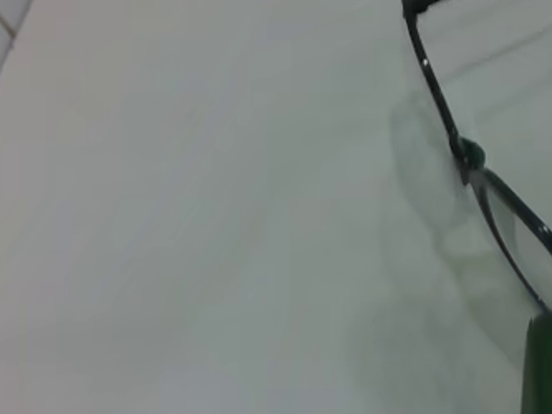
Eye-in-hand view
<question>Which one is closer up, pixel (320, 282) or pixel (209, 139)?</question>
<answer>pixel (320, 282)</answer>
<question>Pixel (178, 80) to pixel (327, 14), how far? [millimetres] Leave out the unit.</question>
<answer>69</answer>
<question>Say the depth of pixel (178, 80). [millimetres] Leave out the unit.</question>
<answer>437</answer>
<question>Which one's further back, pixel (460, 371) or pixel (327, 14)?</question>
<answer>pixel (327, 14)</answer>
